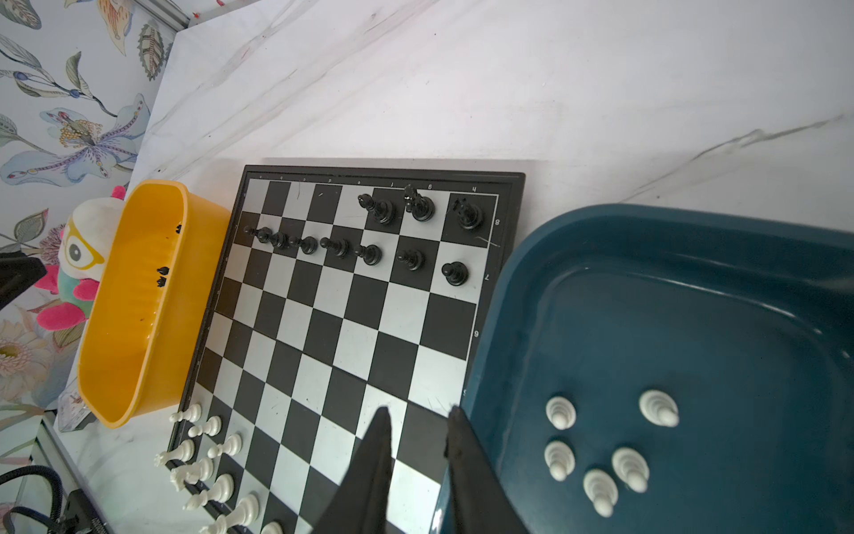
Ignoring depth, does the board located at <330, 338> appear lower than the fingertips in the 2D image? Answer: No
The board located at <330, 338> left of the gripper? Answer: Yes
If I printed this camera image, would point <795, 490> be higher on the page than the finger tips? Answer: No
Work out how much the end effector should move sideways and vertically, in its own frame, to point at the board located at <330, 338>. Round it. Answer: 0.07 m left, then 0.08 m down
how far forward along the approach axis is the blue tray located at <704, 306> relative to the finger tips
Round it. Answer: About 0.07 m
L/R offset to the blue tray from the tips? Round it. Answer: 0.16 m right
